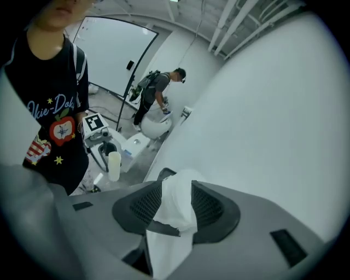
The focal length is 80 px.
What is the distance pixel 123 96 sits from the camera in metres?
1.068

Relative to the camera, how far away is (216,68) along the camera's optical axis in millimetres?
1492

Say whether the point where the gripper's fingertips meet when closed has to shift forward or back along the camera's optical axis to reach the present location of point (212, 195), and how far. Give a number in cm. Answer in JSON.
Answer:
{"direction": "back", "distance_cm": 4.5}

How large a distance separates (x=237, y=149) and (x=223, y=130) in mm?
109

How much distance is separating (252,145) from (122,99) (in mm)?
3688

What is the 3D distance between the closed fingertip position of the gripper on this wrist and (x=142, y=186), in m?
0.037

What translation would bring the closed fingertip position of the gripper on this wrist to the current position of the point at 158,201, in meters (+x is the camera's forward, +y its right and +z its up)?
(-0.006, -0.016, -0.035)

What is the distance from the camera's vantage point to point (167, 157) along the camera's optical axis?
73.7 cm

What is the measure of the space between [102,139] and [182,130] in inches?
31.81

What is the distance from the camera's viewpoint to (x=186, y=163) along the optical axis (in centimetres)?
36.3

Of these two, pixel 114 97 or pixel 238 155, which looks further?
pixel 114 97

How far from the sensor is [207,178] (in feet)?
0.647

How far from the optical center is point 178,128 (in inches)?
51.26

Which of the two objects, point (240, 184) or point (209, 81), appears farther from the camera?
point (209, 81)

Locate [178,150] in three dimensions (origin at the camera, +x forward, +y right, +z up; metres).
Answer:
(0.588, 0.025, -0.074)

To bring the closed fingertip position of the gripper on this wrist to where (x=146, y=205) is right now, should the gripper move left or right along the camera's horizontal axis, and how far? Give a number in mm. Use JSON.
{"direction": "left", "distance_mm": 23}

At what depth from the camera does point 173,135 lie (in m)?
1.203

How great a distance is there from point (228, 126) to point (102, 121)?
452 millimetres

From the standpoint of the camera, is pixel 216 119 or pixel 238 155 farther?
pixel 216 119

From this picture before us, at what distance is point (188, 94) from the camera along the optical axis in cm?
192.8

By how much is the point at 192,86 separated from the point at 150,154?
1.904 metres

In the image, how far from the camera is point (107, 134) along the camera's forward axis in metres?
0.239

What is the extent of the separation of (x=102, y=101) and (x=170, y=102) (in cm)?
246.5

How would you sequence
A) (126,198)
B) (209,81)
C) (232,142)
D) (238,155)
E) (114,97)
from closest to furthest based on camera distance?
(126,198) → (238,155) → (232,142) → (209,81) → (114,97)

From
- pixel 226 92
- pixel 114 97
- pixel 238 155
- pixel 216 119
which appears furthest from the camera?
pixel 114 97

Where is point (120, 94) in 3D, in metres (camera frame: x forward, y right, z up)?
(1.072, -0.874, 0.725)

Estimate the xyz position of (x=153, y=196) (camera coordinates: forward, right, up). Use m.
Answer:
(0.087, -0.026, -0.069)
